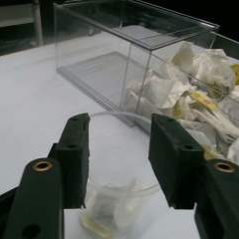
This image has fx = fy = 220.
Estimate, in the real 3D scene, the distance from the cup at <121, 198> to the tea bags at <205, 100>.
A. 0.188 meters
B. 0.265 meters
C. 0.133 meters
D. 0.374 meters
A
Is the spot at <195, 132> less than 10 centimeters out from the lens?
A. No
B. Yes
A
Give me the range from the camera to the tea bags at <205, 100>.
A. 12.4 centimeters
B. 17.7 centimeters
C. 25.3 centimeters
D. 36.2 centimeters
C
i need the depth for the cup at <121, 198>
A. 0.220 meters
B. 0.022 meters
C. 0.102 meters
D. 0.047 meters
C
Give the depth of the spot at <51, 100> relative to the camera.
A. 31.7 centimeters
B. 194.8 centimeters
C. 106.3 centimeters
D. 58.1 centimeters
A
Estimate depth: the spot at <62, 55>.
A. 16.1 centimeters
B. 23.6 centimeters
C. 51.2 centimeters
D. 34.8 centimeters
D
